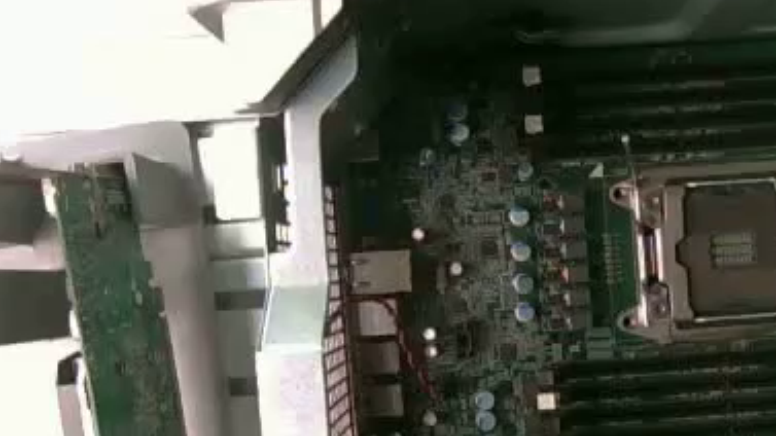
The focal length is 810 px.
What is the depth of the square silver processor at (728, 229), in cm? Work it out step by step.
Physical span ≈ 7.4 cm
Endpoints: (724, 166), (735, 336)
Span in the image = √((735 - 724)² + (336 - 166)²) = 170 px
Distance = focal length · physical span / span in the image = 810 · 7.4 / 170 = 35.3 cm
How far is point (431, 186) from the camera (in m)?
0.35
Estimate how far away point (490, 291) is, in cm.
35.2
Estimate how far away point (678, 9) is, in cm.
31.9
